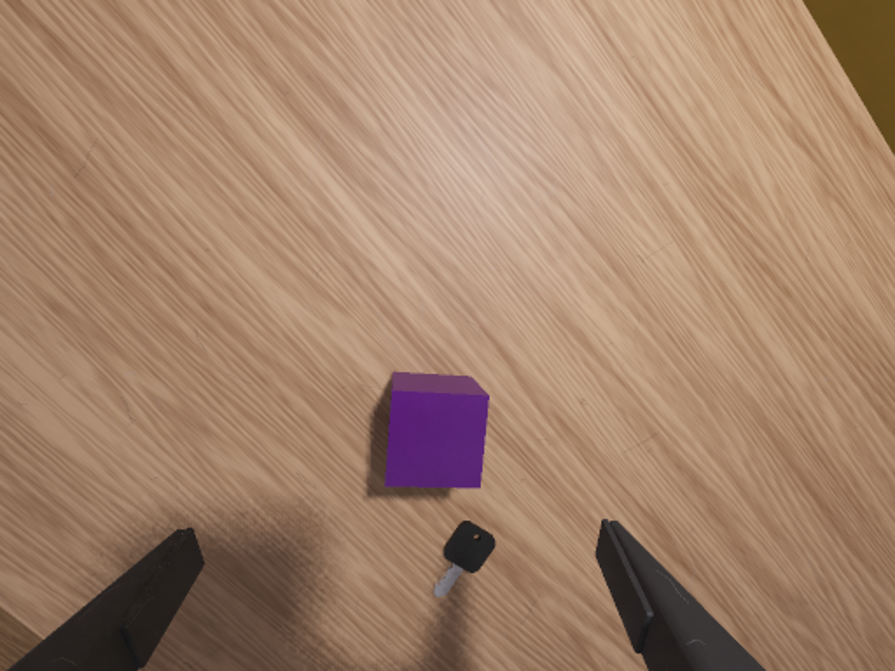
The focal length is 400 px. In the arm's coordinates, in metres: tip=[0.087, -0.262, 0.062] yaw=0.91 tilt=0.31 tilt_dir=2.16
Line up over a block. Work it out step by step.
Block: at (436, 430)
Where the gripper would land: (399, 452)
Offset right in the image ≈ 0.015 m
Offset up in the image ≈ 0.008 m
Image right, in the arm's axes = (cos(yaw), sin(yaw)) = (cos(0.91), sin(0.91)) = (0.614, 0.790)
Image up, in the arm's axes = (-sin(yaw), cos(yaw)) = (-0.790, 0.614)
Move = offset right · image right + offset up · image up = 0.015 · (0.614, 0.790) + 0.008 · (-0.790, 0.614) = (0.003, 0.017) m
Goal = tip + move = (0.087, -0.262) + (0.003, 0.017) = (0.090, -0.245) m
Distance to move = √(0.003² + 0.017²) = 0.017 m
Lined up to begin with (within 0.02 m)? 0.017 < 0.02, so yes
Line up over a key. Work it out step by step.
Key: at (464, 554)
Where the gripper would land: (399, 452)
Offset right in the image ≈ 0.033 m
Offset up in the image ≈ -0.073 m
Image right, in the arm's axes = (cos(yaw), sin(yaw)) = (cos(0.91), sin(0.91)) = (0.614, 0.790)
Image up, in the arm's axes = (-sin(yaw), cos(yaw)) = (-0.790, 0.614)
Move = offset right · image right + offset up · image up = 0.033 · (0.614, 0.790) + (-0.073) · (-0.790, 0.614) = (0.078, -0.019) m
Goal = tip + move = (0.087, -0.262) + (0.078, -0.019) = (0.165, -0.281) m
Distance to move = √(0.078² + (-0.019)²) = 0.080 m
Lined up to begin with (within 0.02 m)? 0.080 ≥ 0.02, so no
